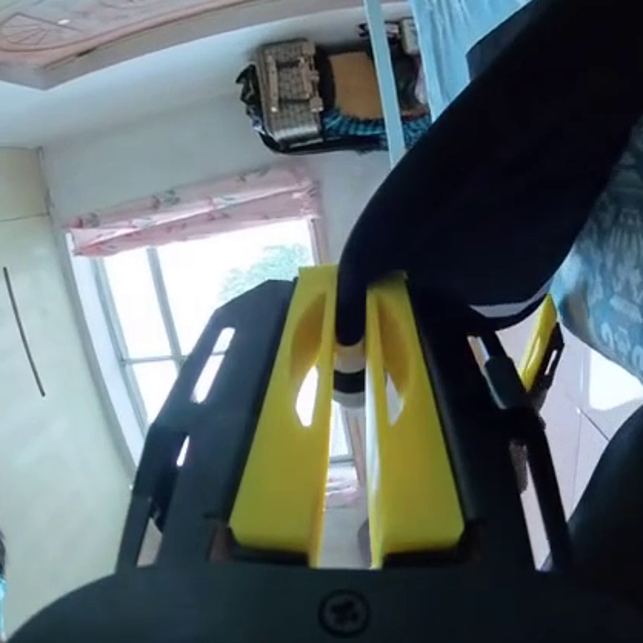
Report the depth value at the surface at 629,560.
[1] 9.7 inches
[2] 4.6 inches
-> 1
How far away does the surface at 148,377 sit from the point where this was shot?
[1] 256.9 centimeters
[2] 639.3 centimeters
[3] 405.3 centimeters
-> 3
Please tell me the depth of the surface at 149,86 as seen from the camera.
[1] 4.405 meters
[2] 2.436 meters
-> 2
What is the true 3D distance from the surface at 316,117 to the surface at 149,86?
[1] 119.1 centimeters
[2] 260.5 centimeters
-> 1
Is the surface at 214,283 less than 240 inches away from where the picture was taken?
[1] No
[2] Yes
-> 2
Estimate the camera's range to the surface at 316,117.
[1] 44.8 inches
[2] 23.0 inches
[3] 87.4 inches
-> 3
